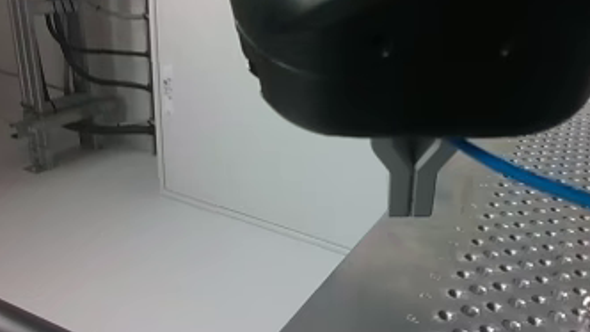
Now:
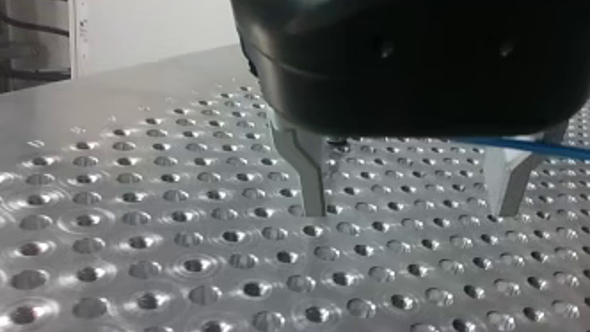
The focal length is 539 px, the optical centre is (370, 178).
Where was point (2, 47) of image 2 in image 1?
[86, 104]
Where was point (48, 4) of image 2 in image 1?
[126, 60]
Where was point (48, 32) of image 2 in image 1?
[126, 87]
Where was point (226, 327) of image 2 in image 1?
out of view
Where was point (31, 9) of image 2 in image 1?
[109, 67]
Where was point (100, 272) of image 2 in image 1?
out of view
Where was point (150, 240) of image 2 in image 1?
out of view
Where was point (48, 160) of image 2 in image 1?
out of view
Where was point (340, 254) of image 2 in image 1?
out of view
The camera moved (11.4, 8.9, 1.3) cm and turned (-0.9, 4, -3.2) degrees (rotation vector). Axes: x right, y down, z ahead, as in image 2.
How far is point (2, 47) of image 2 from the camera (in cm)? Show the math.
Match in image 1: (86, 104)
Lens distortion: small
With the camera's turn undone = (86, 104) rotated by (0.9, -4, 3.2) degrees = (40, 75)
Disparity in x = 40 − 2 = 38 px
Pixels from centre = 40 − 370 = -330 px
Depth = (focal length × move right − pixels from centre × move ahead) ÷ disparity = (539 × 11.4 − (-330) × 1.3) ÷ 38 = (6144.6 − (-429)) ÷ 38 = 6573.6 ÷ 38 = 173.0 cm
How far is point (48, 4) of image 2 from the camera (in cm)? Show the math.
Match in image 1: (126, 60)
Lens distortion: small
With the camera's turn undone = (126, 60) rotated by (0.9, -4, 3.2) degrees = (86, 32)
Disparity in x = 86 − 48 = 38 px
Pixels from centre = 86 − 370 = -284 px
Depth = (focal length × move right − pixels from centre × move ahead) ÷ disparity = (539 × 11.4 − (-284) × 1.3) ÷ 38 = (6144.6 − (-369.2)) ÷ 38 = 6513.8 ÷ 38 = 171.4 cm
